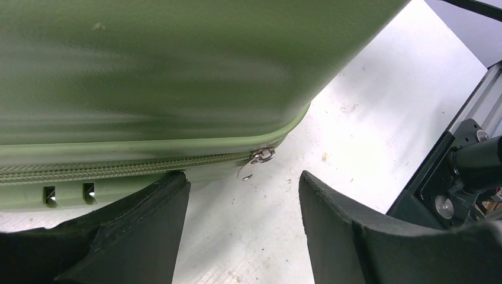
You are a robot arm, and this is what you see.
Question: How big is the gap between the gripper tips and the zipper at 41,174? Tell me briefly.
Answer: 9.2 cm away.

